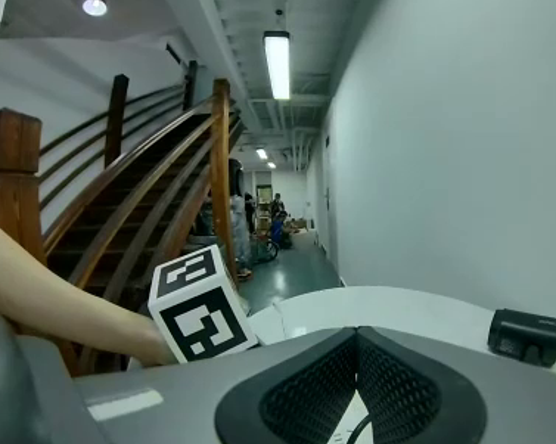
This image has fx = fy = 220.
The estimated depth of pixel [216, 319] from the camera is 17.3 cm.
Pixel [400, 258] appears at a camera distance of 90.4 cm.
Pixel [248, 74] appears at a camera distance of 275.3 cm.
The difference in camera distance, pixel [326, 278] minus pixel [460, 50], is 256.8 cm.
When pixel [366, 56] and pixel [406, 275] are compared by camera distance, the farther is pixel [366, 56].
